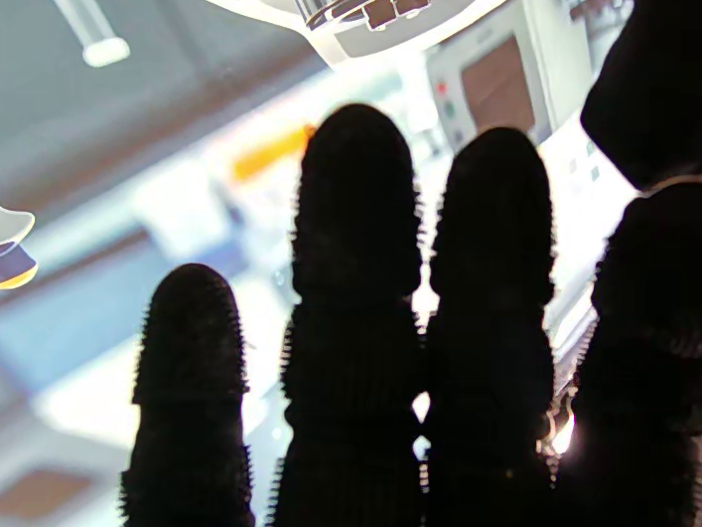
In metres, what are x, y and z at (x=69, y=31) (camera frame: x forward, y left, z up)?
(0.528, 0.235, 0.197)

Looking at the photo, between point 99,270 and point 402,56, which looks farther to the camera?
point 402,56

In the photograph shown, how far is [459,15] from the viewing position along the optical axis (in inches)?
31.53

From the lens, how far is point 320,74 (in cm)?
66.6

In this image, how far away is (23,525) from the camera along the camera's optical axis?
58.0 centimetres

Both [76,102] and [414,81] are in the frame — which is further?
[414,81]

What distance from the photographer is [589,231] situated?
1.164 m

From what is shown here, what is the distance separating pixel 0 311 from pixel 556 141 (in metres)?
0.905

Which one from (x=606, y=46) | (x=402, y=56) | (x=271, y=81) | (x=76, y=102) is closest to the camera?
(x=76, y=102)

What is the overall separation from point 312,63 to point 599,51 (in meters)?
0.742

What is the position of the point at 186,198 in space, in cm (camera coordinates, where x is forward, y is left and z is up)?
(60.5, 16.3, 6.5)

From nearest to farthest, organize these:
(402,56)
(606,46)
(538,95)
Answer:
(402,56) → (538,95) → (606,46)

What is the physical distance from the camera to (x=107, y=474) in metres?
0.612

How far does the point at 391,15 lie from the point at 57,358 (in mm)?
547

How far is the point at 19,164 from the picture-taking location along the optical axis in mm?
528

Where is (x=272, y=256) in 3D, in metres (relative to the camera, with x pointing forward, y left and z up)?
(0.664, 0.086, 0.008)

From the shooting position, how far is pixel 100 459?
0.606 m

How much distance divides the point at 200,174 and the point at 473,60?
46.6 centimetres

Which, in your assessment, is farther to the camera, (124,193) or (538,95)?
(538,95)

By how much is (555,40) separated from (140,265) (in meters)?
0.820

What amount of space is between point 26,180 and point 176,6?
0.690 feet

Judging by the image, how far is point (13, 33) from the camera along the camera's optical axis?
0.509m

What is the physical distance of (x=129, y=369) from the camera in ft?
1.985
